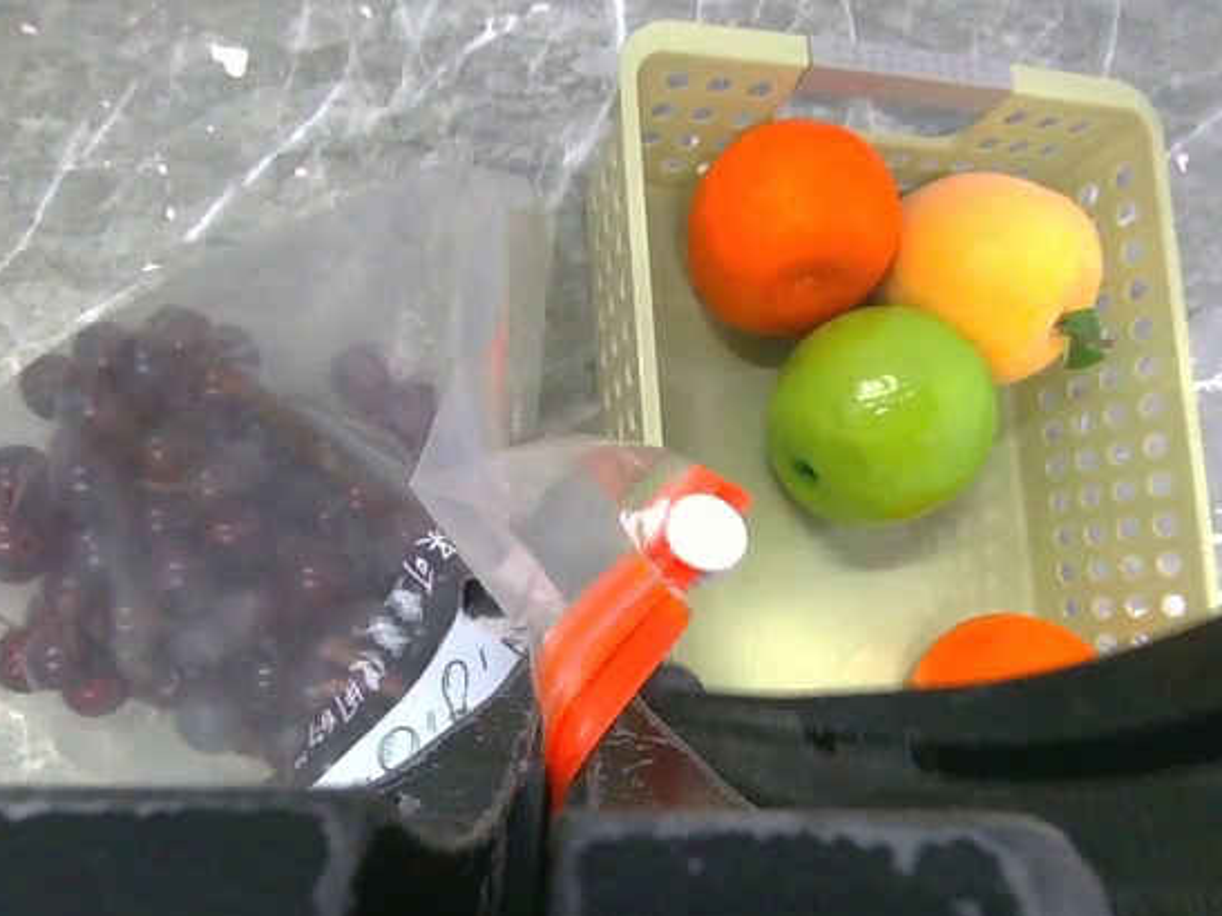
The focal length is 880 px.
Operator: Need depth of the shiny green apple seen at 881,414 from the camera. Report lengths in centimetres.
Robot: 29.0
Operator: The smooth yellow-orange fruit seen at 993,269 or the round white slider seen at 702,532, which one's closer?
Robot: round white slider
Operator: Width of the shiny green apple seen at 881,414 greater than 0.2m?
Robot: No
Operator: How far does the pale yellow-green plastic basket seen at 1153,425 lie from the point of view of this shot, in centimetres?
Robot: 32.0
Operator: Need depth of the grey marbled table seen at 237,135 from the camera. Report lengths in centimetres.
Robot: 30.8
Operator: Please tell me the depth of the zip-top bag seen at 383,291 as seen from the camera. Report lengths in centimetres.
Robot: 31.6
